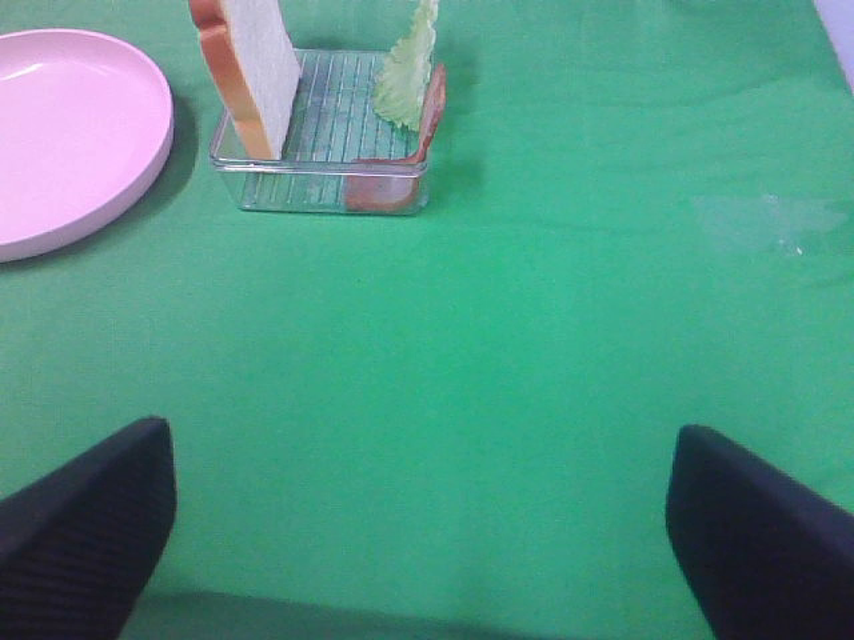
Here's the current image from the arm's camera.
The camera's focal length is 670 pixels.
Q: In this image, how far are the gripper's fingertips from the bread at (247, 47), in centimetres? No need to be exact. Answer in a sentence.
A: From the end effector fingertips to the bread at (247, 47) it is 35cm.
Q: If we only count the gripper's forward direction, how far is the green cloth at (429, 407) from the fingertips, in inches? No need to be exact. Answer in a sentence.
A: Projected onto the approach axis, the distance from the fingertips to the green cloth at (429, 407) comes to 8in.
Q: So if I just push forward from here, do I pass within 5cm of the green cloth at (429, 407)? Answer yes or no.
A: no
